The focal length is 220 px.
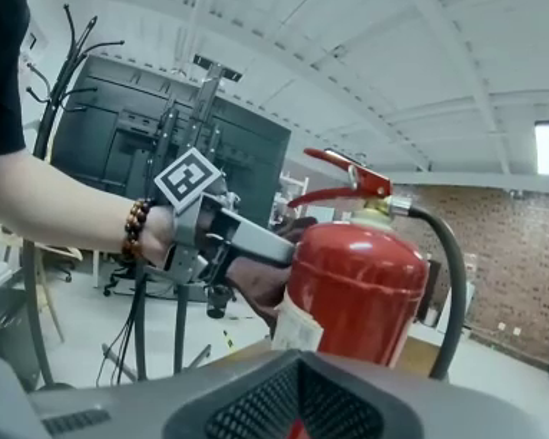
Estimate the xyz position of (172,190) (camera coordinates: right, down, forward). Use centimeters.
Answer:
(-11.8, -3.5, 24.4)

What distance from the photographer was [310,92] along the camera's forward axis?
111.39 inches

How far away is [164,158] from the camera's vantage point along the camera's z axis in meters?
0.916

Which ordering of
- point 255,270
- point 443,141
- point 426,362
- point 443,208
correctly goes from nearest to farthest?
1. point 255,270
2. point 426,362
3. point 443,141
4. point 443,208

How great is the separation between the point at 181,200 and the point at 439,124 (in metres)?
3.427

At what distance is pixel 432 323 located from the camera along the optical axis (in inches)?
103.37

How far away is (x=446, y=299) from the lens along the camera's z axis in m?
2.723

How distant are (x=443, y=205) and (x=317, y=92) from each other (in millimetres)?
2880

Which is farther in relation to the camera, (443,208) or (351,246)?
(443,208)

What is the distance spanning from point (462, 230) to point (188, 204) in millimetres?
4080

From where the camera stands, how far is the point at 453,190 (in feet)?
10.066

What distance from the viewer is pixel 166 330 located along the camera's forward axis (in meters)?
1.650

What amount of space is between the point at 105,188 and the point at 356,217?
112.8 cm

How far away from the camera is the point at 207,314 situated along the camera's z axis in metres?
2.101

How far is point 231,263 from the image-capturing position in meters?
0.251

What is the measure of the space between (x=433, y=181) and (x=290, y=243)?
4.397 meters

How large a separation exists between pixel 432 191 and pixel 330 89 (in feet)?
8.916

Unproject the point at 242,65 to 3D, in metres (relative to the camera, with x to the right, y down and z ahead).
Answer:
(-0.452, -2.013, 2.553)

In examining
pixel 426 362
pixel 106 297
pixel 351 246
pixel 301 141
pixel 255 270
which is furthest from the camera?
pixel 301 141

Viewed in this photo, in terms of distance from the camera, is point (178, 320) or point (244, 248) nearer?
point (244, 248)

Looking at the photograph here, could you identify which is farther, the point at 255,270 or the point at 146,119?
the point at 146,119

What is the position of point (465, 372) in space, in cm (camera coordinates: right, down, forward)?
(197.6, 160.2, 143.2)

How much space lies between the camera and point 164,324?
1.728 meters
